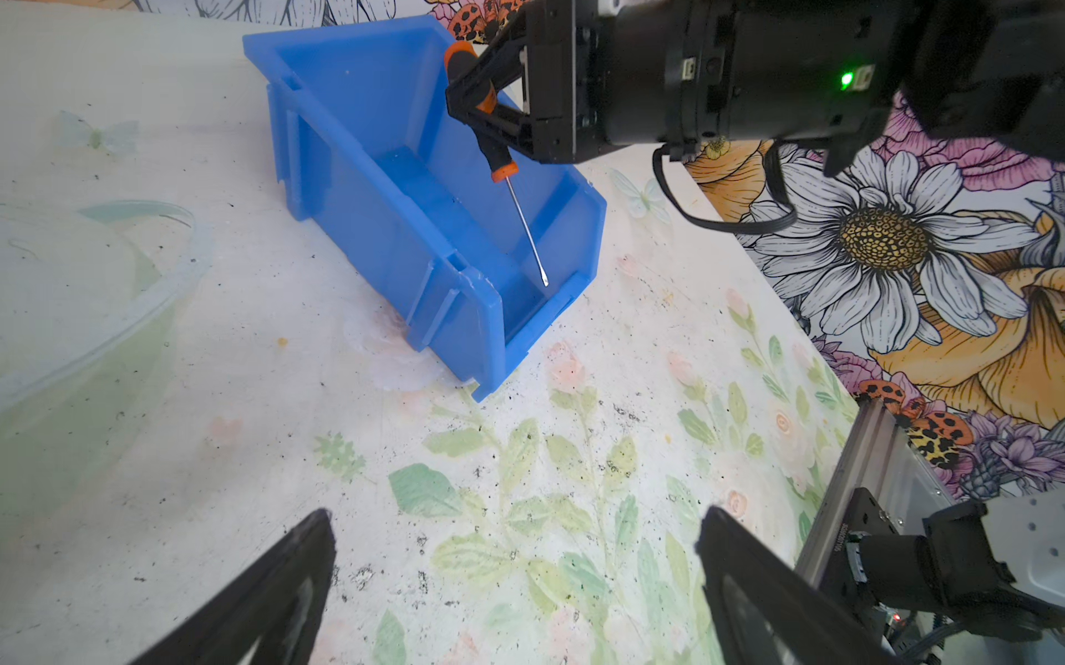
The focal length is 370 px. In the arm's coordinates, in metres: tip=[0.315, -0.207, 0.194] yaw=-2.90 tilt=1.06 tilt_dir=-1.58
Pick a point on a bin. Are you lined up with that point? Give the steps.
Bin: at (345, 189)
Where the gripper would land if it went straight down: (398, 552)
Offset right in the picture ≈ -0.079 m
Offset up in the picture ≈ 0.195 m
Picture right, in the arm's axes = (cos(yaw), sin(yaw)) = (cos(-2.90), sin(-2.90)) = (-0.971, -0.239)
Picture up, in the arm's axes = (-sin(yaw), cos(yaw)) = (0.239, -0.971)
Move = offset right * picture right + offset up * picture up = -0.079 * (-0.971, -0.239) + 0.195 * (0.239, -0.971) = (0.123, -0.170) m
Goal = tip + move = (0.315, -0.207) + (0.123, -0.170) = (0.438, -0.377) m
Distance to move = sqrt(0.123^2 + (-0.170)^2) = 0.210 m
Lined up (within 0.02 m)? 0.210 >= 0.02, so no
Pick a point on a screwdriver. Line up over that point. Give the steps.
Screwdriver: at (503, 171)
Where the gripper would land if it went straight down: (398, 552)
Offset right in the picture ≈ 0.016 m
Offset up in the picture ≈ 0.205 m
Picture right, in the arm's axes = (cos(yaw), sin(yaw)) = (cos(-2.90), sin(-2.90)) = (-0.971, -0.239)
Picture up, in the arm's axes = (-sin(yaw), cos(yaw)) = (0.239, -0.971)
Move = offset right * picture right + offset up * picture up = 0.016 * (-0.971, -0.239) + 0.205 * (0.239, -0.971) = (0.033, -0.203) m
Goal = tip + move = (0.315, -0.207) + (0.033, -0.203) = (0.348, -0.410) m
Distance to move = sqrt(0.033^2 + (-0.203)^2) = 0.206 m
Lined up already (within 0.02 m)? 0.206 >= 0.02, so no
